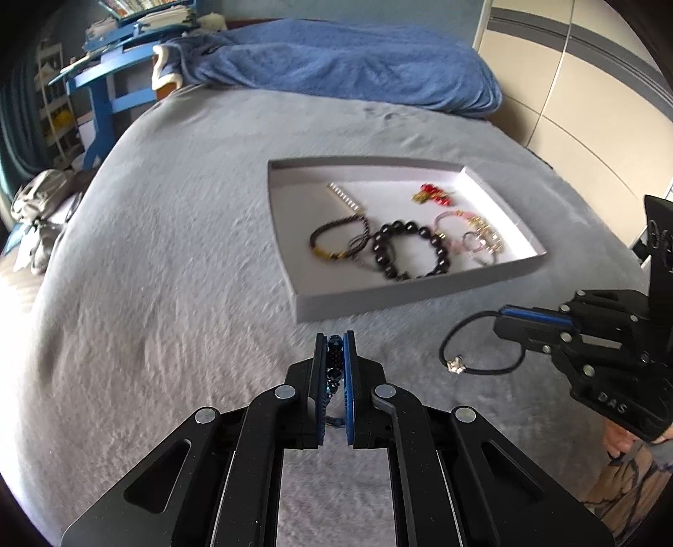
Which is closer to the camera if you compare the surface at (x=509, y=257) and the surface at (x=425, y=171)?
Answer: the surface at (x=509, y=257)
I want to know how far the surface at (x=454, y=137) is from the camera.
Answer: 22.4 in
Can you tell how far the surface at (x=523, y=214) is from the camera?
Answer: 14.0 in
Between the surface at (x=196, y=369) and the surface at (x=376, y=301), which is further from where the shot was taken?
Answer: the surface at (x=376, y=301)
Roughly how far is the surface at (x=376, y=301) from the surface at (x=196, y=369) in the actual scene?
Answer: 5.4 in
